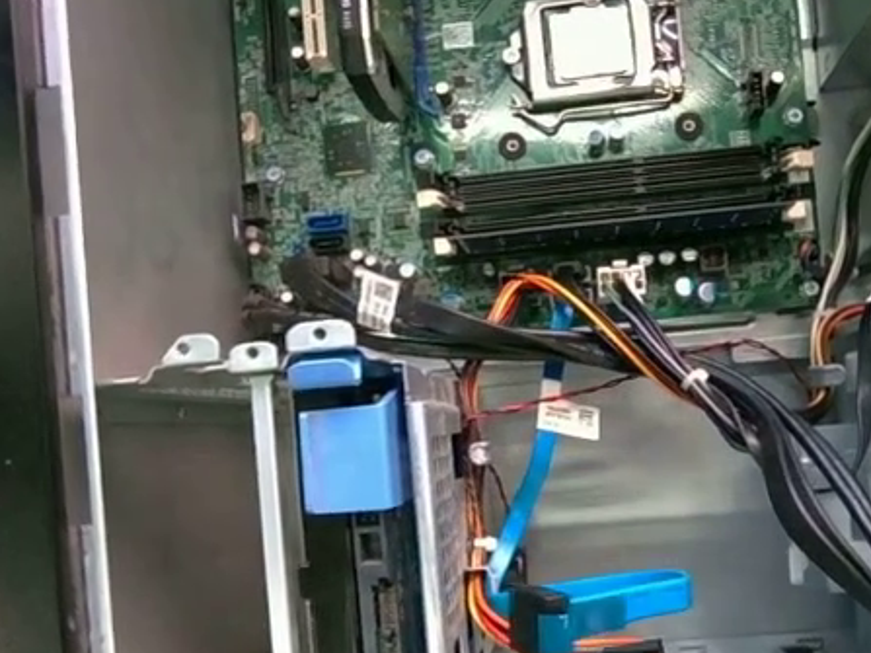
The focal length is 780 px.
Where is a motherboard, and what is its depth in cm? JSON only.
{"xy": [468, 115], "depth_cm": 33.0}
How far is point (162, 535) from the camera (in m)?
0.257
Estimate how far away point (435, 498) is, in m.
0.208
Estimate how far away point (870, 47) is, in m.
0.293
